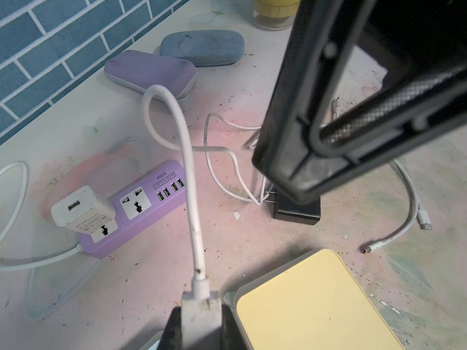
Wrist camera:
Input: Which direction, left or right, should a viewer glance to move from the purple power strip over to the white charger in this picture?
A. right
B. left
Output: B.
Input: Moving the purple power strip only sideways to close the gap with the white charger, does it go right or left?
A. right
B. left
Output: B.
